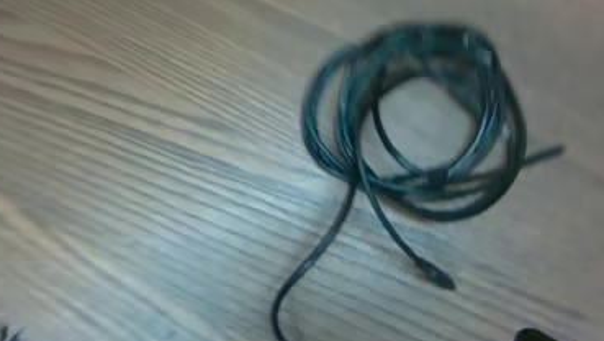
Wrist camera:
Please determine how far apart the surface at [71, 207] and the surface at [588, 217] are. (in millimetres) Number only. 351
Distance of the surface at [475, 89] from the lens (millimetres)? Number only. 378
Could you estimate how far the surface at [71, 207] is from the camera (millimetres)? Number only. 357
